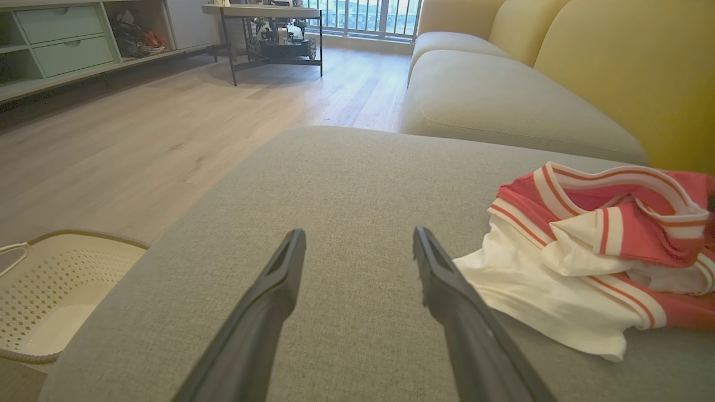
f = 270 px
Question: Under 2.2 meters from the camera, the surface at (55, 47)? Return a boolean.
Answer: True

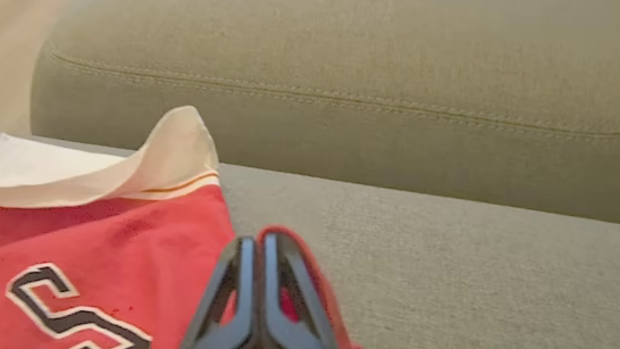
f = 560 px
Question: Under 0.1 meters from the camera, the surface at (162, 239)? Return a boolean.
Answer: False

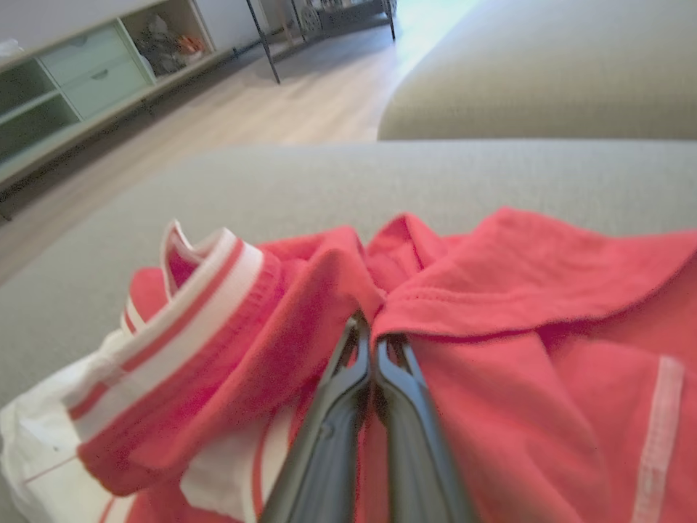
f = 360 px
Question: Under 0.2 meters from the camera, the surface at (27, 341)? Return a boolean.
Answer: False

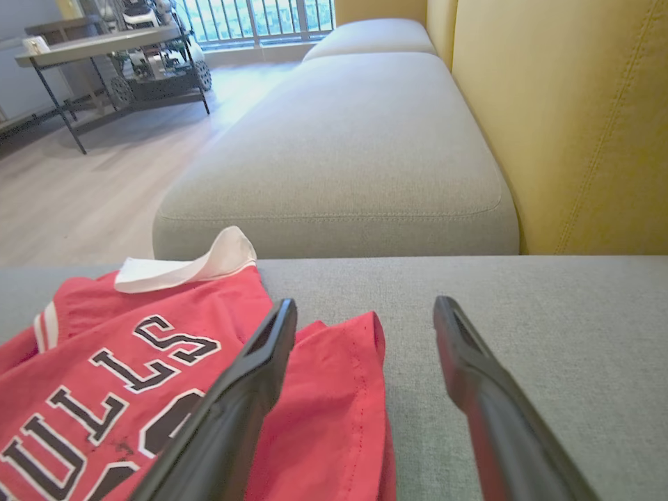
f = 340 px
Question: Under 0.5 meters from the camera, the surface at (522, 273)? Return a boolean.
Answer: True

